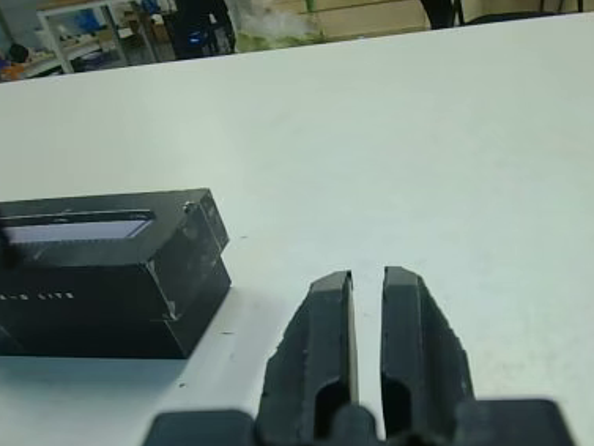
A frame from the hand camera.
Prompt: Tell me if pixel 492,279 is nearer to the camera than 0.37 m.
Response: yes

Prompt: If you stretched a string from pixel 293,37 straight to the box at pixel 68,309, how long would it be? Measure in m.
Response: About 2.525 m.

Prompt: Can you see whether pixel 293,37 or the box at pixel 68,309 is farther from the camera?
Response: Pixel 293,37 sits farther back.

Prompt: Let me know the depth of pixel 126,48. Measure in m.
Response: About 4.060 m.

